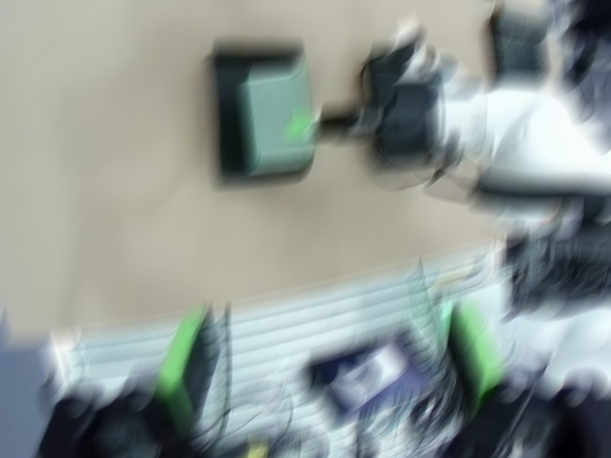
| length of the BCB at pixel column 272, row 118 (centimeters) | 12.1 |
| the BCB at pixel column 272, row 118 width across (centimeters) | 7.7 |
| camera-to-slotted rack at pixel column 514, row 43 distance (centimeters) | 88.5 |
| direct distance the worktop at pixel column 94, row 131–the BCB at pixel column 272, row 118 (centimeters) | 24.3 |
